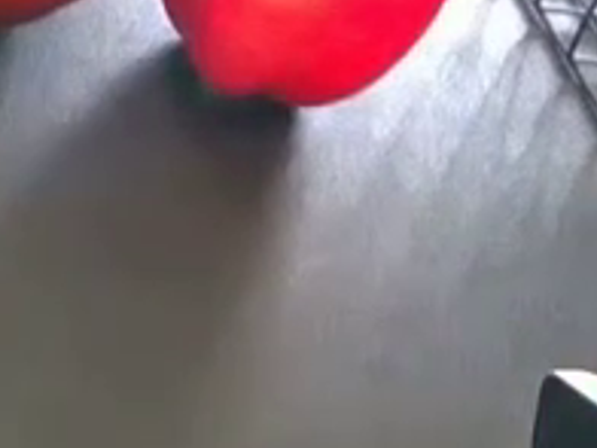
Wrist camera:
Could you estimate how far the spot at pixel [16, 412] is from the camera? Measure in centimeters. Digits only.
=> 20.3
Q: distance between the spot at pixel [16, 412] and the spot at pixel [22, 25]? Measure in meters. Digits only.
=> 0.111
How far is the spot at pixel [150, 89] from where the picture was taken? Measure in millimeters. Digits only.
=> 285
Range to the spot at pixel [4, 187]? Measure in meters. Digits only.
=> 0.241
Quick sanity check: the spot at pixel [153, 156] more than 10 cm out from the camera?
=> Yep
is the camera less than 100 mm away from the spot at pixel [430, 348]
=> Nope
